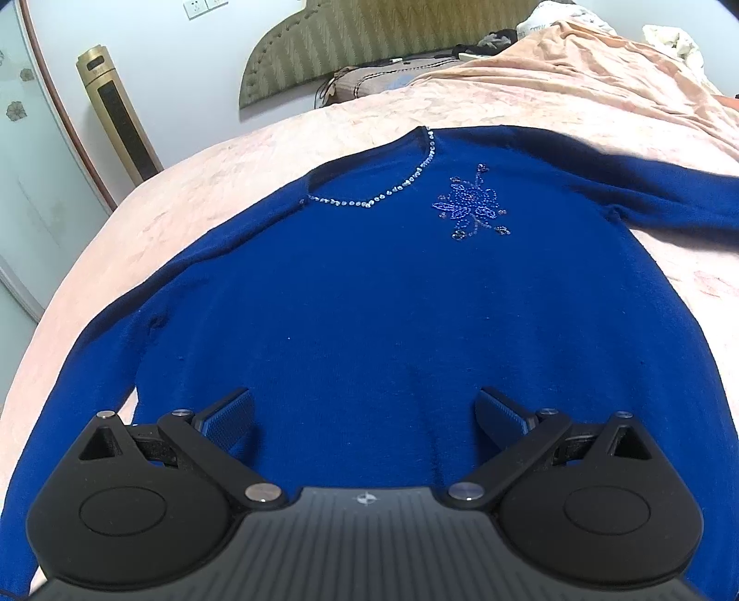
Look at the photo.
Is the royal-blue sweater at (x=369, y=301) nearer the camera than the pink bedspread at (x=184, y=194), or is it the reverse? The royal-blue sweater
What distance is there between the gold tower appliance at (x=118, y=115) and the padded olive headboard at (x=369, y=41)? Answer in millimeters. 1061 millimeters
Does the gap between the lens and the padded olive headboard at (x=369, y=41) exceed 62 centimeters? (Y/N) Y
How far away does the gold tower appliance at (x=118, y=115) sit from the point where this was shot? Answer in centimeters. 84.0 centimeters
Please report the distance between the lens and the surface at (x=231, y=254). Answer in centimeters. 31.1 centimeters
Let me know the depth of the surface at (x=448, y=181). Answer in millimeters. 312 millimeters
